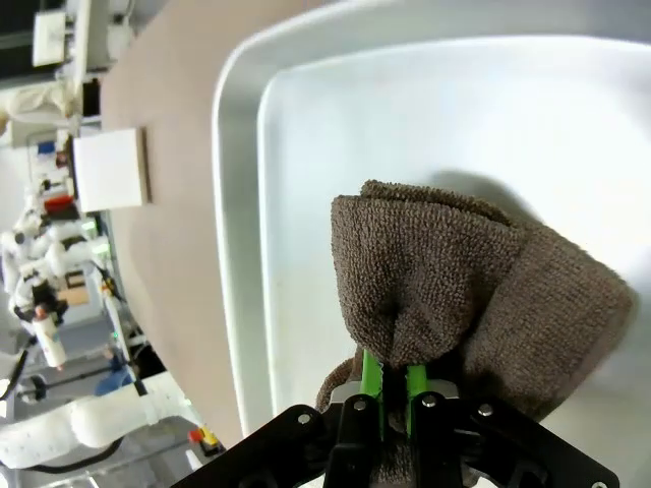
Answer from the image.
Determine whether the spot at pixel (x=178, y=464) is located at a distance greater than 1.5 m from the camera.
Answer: Yep.
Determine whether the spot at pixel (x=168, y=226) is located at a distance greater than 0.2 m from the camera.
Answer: Yep.
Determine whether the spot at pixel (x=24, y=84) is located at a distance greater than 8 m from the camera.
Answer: Nope.
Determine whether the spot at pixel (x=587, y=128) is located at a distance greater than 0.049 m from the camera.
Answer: Yep.
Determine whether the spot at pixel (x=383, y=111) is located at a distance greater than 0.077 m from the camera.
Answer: Yep.
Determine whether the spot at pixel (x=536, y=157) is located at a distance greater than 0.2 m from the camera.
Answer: Nope.
